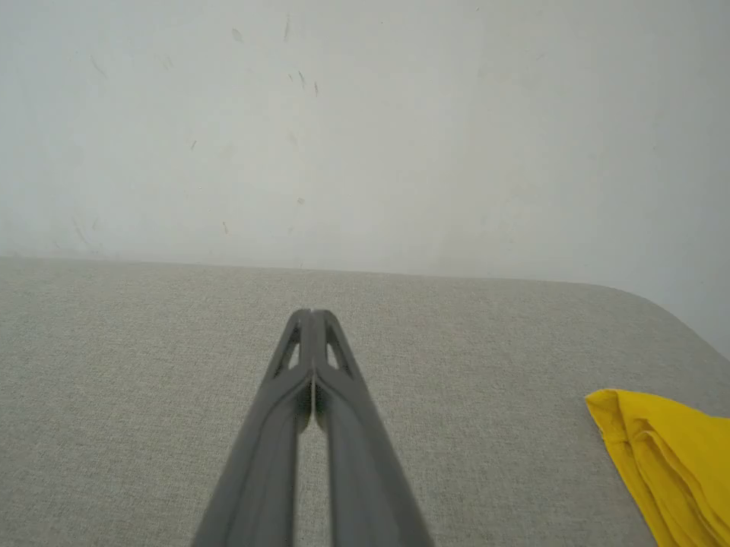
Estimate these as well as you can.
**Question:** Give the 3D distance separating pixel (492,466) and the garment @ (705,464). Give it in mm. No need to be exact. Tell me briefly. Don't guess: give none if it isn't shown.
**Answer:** About 103 mm apart.

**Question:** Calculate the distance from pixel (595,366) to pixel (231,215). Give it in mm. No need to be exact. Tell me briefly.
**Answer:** Close to 486 mm.

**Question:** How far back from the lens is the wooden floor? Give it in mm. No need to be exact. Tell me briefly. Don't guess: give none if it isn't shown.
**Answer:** none

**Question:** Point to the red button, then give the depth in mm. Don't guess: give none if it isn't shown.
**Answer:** none

